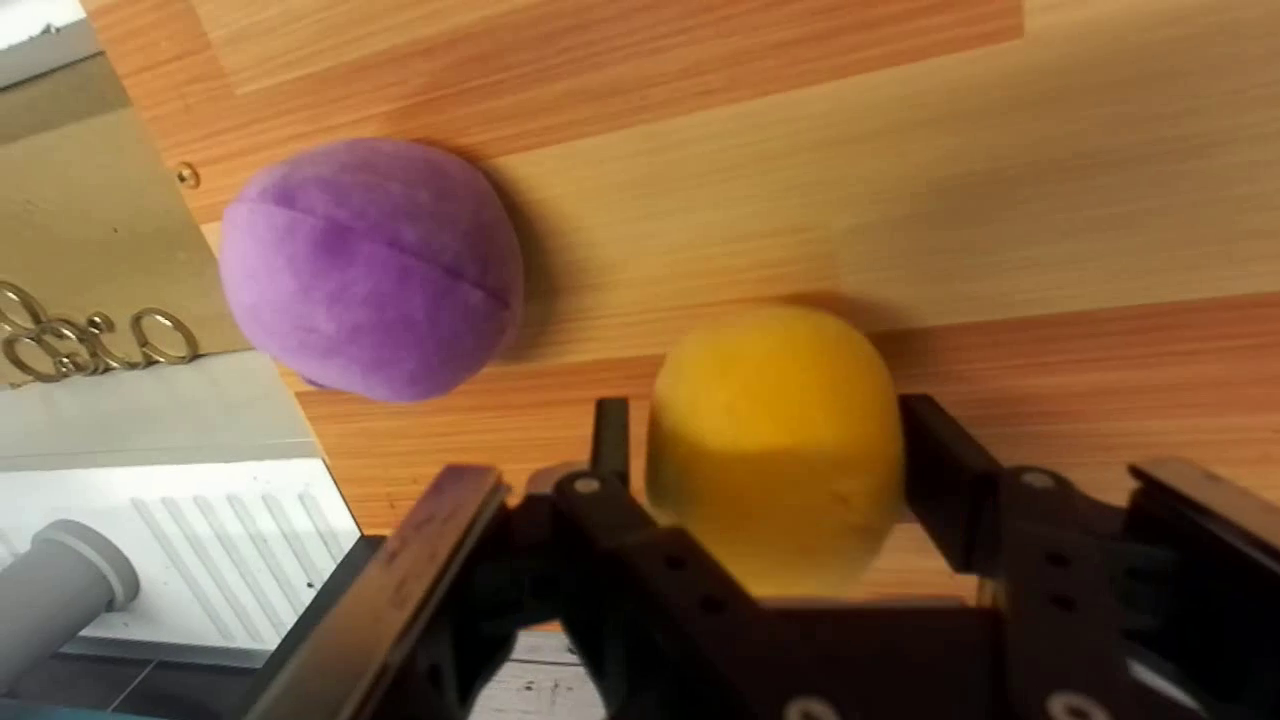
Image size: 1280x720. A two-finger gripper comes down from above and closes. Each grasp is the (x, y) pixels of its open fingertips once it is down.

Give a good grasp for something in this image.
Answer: [[283, 100], [501, 402]]

